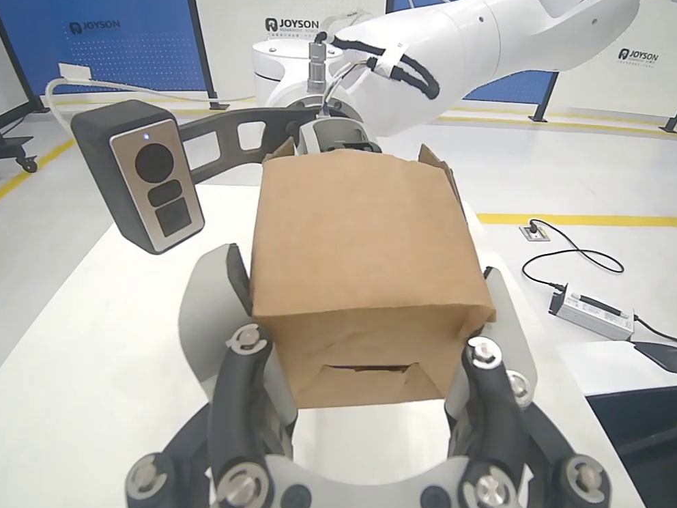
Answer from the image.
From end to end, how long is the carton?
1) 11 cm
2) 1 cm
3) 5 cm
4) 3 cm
1)
